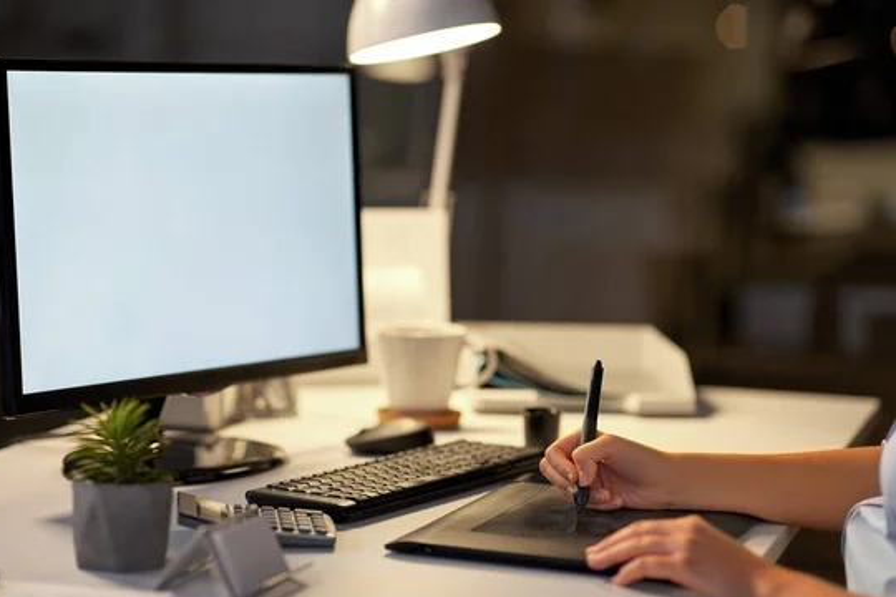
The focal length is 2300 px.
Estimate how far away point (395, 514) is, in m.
2.296
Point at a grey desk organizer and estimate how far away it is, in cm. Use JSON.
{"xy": [231, 558], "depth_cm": 200.1}
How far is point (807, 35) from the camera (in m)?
4.169
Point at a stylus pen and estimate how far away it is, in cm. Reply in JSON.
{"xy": [589, 427], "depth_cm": 232.5}
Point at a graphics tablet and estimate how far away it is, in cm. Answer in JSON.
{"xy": [535, 529], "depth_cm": 218.7}
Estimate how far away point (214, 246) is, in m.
2.522
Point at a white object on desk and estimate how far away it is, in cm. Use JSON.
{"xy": [573, 360], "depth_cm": 319.1}
